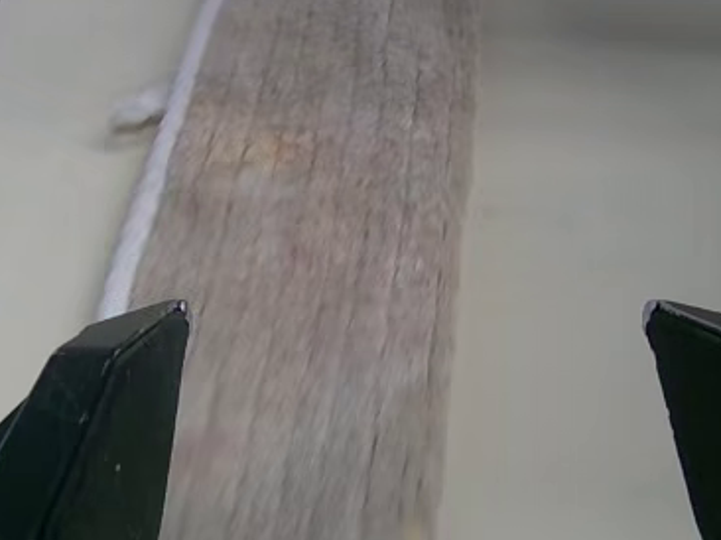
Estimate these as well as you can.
Comparing the towel located at [335, 211] with the point at [710, 495], the nearer to the camera is the point at [710, 495].
Comparing the small white tag located at [134, 111] with the point at [505, 296], the nearer to the camera is the point at [505, 296].
Comparing the point at [674, 401] with the point at [115, 485], the nearer to the camera is the point at [115, 485].
Comparing the point at [463, 46] with the point at [515, 184], the nearer to the camera is the point at [515, 184].
The distance from the small white tag located at [134, 111] to the point at [127, 148] is 18mm.
The distance from the camera to the point at [127, 148] is 273mm.
The towel located at [335, 211] lies at a distance from the point at [515, 184] of about 60mm.
A straight line from the point at [115, 485] to the point at [463, 46] would be 259mm long.
